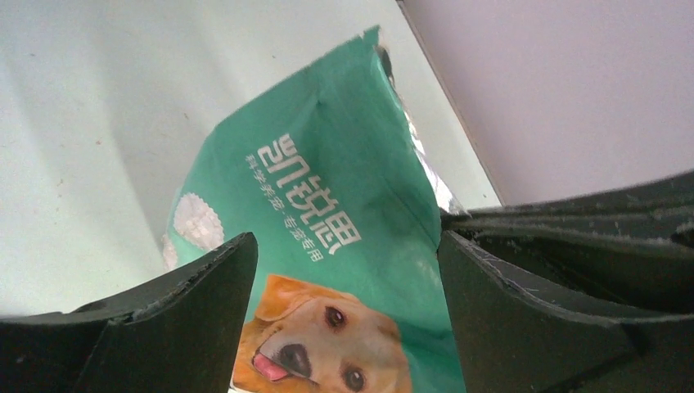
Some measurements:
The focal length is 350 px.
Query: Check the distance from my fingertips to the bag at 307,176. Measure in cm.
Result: 3.3 centimetres
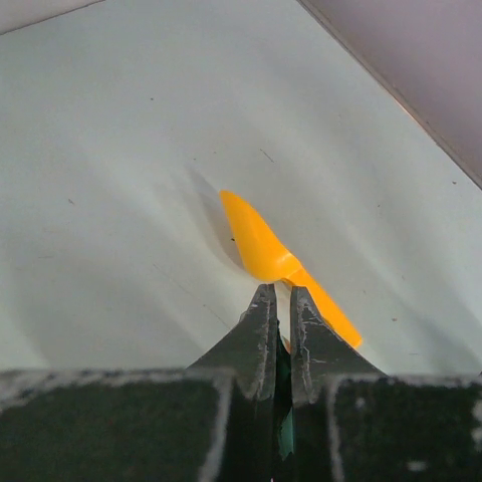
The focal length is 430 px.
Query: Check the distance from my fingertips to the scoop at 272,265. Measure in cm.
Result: 31.6 centimetres
